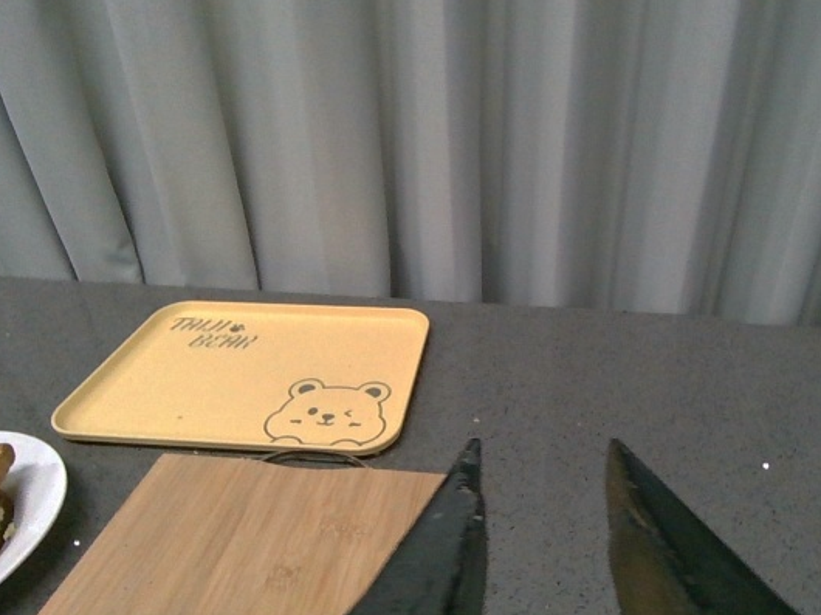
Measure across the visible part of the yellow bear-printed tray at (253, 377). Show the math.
True size ~ 31.1 cm
Opposite edges: (99, 369), (413, 383)
Apparent size = sqrt((413 - 99)**2 + (383 - 369)**2) = 314 px
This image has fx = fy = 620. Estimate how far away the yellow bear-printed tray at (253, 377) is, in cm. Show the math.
Distance = focal length * true size / apparent size = 620 * 31.1 / 314 = 61.4 cm
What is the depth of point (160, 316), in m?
0.694
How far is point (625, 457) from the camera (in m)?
0.093
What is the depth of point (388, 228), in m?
0.729
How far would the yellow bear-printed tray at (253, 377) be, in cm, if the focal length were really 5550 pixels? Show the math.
Distance = focal length * true size / apparent size = 5550 * 31.1 / 314 = 549.7 cm
